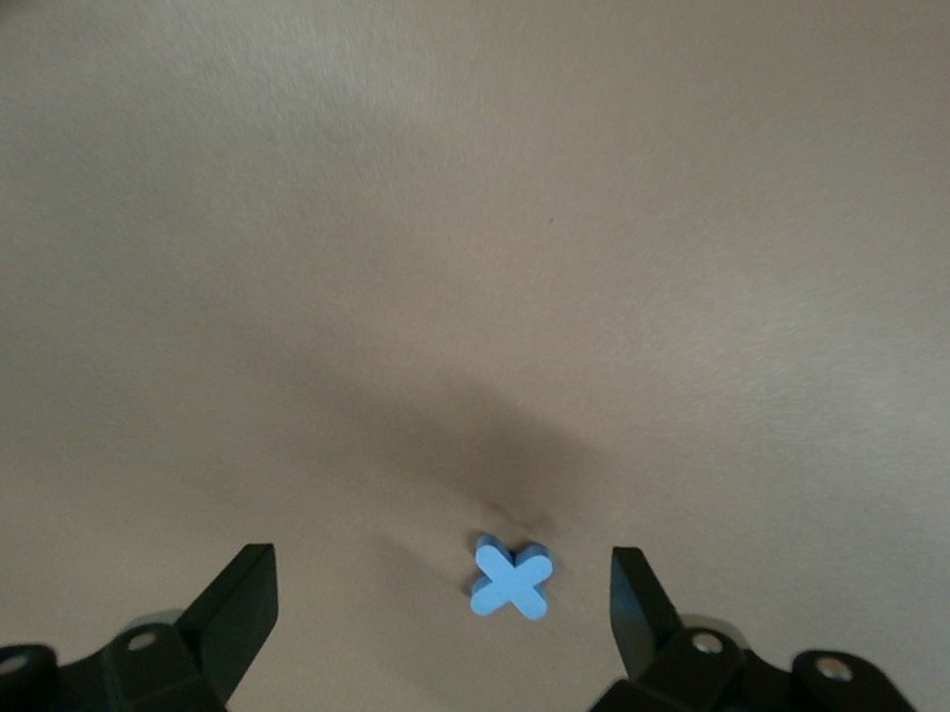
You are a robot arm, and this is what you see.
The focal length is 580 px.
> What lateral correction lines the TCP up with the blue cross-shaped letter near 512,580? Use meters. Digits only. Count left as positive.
-0.02
